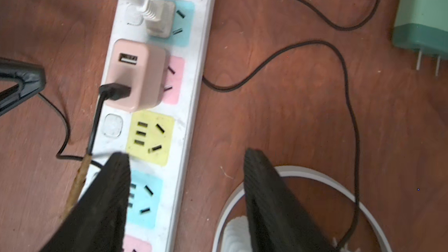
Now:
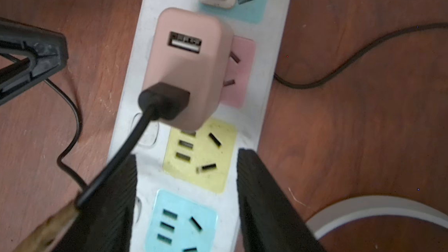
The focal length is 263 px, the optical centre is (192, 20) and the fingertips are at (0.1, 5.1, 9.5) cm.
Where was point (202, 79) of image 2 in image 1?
[138, 79]
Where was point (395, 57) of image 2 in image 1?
[287, 66]
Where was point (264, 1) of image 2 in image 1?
[189, 32]
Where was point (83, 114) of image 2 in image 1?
[70, 122]
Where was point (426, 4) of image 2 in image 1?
[304, 28]
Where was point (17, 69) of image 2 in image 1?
[11, 91]
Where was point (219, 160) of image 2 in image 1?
[163, 142]
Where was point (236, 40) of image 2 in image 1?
[171, 58]
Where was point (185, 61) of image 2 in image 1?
[128, 70]
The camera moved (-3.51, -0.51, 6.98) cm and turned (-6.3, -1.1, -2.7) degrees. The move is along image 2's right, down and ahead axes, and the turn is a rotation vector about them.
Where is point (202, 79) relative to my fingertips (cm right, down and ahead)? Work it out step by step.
Match in image 1: (138, 79)
Lens distortion: small
Without the rotation = (138, 79) rotated by (6.3, 1.1, 2.7) degrees = (142, 47)
Parallax in x = 142 − 202 = -60 px
Pixels from centre = 142 − 192 = -50 px
Depth = (focal length × move right − pixels from centre × move ahead) / parallax = (263 × (-3.51) − (-50) × 6.98) / (-60) = (-923.13 − (-349)) / (-60) = -574.13 / (-60) = 9.6 cm
Right of the camera ≈ 0.4 cm
Down from the camera ≈ 2.0 cm
Offset = (right, down, depth) − fingertips = (0.4, 2.0, 9.6) − (0.1, 5.1, 9.5) = (0.3, -3.1, 0.1) cm
Is that point where the fingertips would close? no
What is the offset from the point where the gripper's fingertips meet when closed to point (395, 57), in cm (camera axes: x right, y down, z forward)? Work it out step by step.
Match in image 1: (287, 66)
Lens distortion: small
Without the rotation = (287, 66) rotated by (6.3, 1.1, 2.7) degrees = (290, 41)
Parallax in x = 290 − 395 = -105 px
Pixels from centre = 290 − 192 = 98 px
Depth = (focal length × move right − pixels from centre × move ahead) / parallax = (263 × (-3.51) − 98 × 6.98) / (-105) = (-923.13 − 684.04) / (-105) = -1607.17 / (-105) = 15.3 cm
Right of the camera ≈ 11.9 cm
Down from the camera ≈ 2.0 cm
Offset = (right, down, depth) − fingertips = (11.9, 2.0, 15.3) − (0.1, 5.1, 9.5) = (11.8, -3.1, 5.8) cm
Is that point where the fingertips would close? no
